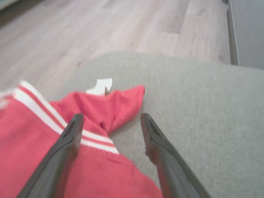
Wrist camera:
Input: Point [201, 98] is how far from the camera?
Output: 24.3cm.
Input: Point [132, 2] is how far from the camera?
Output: 179.2cm.
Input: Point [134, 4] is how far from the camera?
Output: 171.9cm.
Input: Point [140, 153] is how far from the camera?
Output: 18.0cm.
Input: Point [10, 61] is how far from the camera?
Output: 102.7cm.
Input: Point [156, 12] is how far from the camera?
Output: 152.2cm.
